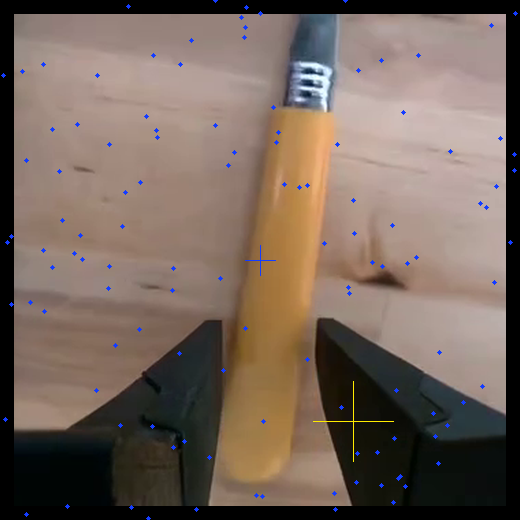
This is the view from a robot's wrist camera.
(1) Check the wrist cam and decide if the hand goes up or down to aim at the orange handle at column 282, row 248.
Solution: In the wrist camera frame, the gripper points at the orange handle at column 282, row 248 by going up.
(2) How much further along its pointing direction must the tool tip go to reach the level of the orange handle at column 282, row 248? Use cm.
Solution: Along the tool axis, the orange handle at column 282, row 248 sits beyond the tool tip by 0.6 cm.
